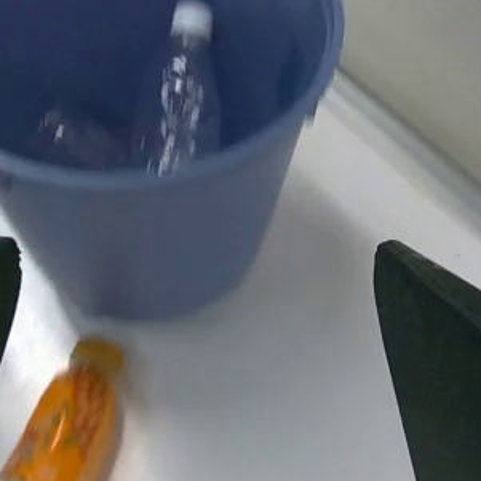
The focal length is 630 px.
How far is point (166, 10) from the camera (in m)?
0.48
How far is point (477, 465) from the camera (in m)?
0.09
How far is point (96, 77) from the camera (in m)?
0.52
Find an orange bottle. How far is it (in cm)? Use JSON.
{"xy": [61, 461], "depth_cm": 41.2}
